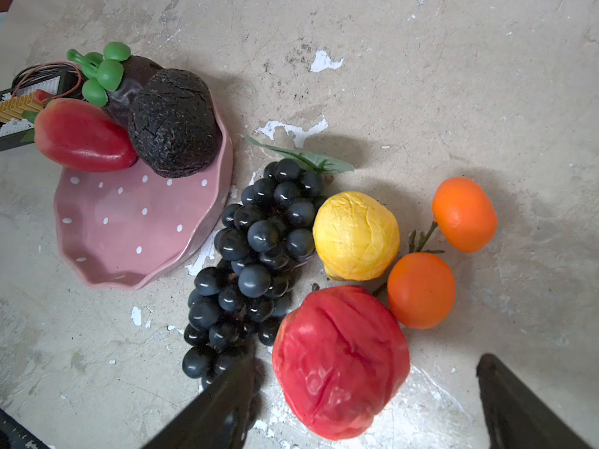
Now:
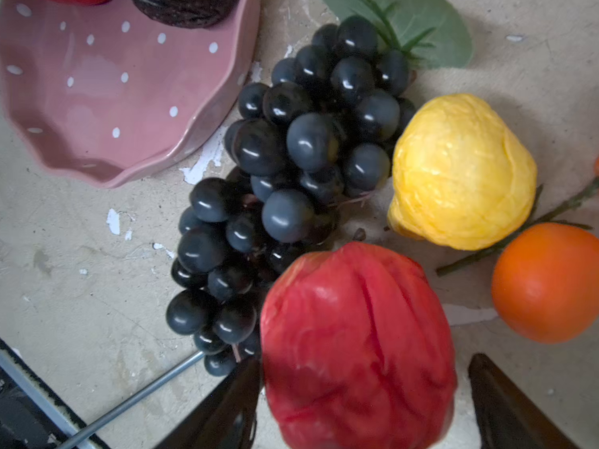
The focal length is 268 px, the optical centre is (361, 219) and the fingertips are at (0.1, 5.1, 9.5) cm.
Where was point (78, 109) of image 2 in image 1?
[111, 238]
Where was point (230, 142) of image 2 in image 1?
[216, 244]
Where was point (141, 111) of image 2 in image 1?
[157, 232]
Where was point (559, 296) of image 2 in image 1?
[417, 296]
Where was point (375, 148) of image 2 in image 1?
[302, 231]
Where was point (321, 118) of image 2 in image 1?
[266, 222]
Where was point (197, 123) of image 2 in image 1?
[196, 233]
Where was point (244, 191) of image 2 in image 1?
[228, 271]
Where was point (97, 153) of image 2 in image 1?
[125, 267]
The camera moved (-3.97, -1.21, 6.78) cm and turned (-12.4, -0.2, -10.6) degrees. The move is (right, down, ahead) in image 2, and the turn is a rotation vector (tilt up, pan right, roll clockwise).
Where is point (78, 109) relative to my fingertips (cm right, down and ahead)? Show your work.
In image 1: (111, 238)
Lens distortion: small
With the camera's turn undone = (111, 238) rotated by (12.4, 0.2, 10.6) degrees = (112, 132)
Disparity in x = 112 - 78 = 34 px
Pixels from centre = 112 - 361 = -249 px
Depth = (focal length * move right - pixels from centre * move ahead) / disparity = (268 * (-3.97) - (-249) * 6.78) / 34 = (-1063.96 - (-1688.22)) / 34 = 624.26 / 34 = 18.4 cm
Right of the camera: about -19.5 cm
Down from the camera: about -7.1 cm
From the fingertips = (right, down, depth) - fingertips = (-19.5, -7.1, 18.4) - (0.1, 5.1, 9.5) = (-19.6, -12.2, 8.9) cm
Is that point where the fingertips would close? no
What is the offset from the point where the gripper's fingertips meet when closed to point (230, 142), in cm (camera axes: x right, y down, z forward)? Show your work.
In image 1: (216, 244)
Lens distortion: small, but non-square pixels can throw off triangulation
Estimated depth: about 10.8 cm
Right of the camera: about -5.3 cm
Down from the camera: about -2.9 cm
From the fingertips = (right, down, depth) - fingertips = (-5.3, -2.9, 10.8) - (0.1, 5.1, 9.5) = (-5.4, -8.0, 1.3) cm
Is that point where the fingertips would close? no
